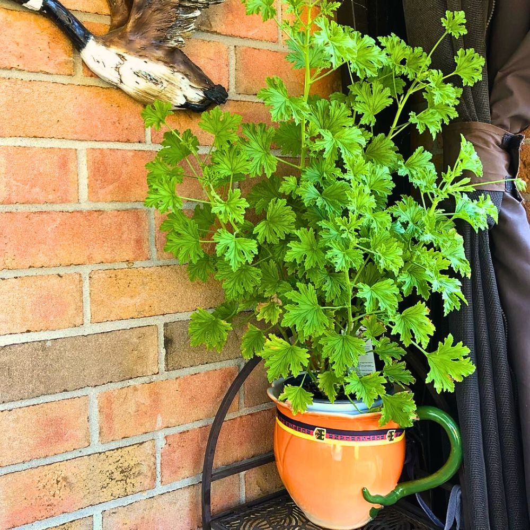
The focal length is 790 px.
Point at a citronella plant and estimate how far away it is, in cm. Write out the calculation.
Pixel: (327, 216)
Edge pixels: (320, 3), (333, 400)
Apparent size = √((333 - 320)² + (400 - 3)²) = 397 px
Real size ≈ 48.8 cm
Distance = focal length · real size / apparent size = 790 · 48.8 / 397 = 97.1 cm
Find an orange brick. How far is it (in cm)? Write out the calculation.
Pixel: (162, 404)
Edge pixels: (99, 421), (234, 377)
Apparent size = √((234 - 99)² + (421 - 377)²) = 142 px
Real size ≈ 20.0 cm
Distance = focal length · real size / apparent size = 790 · 20.0 / 142 = 111.3 cm
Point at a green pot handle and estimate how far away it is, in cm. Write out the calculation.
Pixel: (429, 479)
Edge pixels: (374, 516), (456, 424)
Apparent size = √((456 - 374)² + (516 - 424)²) = 123 px
Real size ≈ 16.0 cm
Distance = focal length · real size / apparent size = 790 · 16.0 / 123 = 102.8 cm
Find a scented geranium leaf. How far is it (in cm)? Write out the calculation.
Pixel: (449, 365)
Edge pixels: (436, 391), (459, 342)
Apparent size = √((459 - 436)² + (391 - 342)²) = 54 px
Real size ≈ 6.5 cm
Distance = focal length · real size / apparent size = 790 · 6.5 / 54 = 95.1 cm
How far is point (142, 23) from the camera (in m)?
1.042
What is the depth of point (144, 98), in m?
1.065
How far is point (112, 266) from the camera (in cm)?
107.3
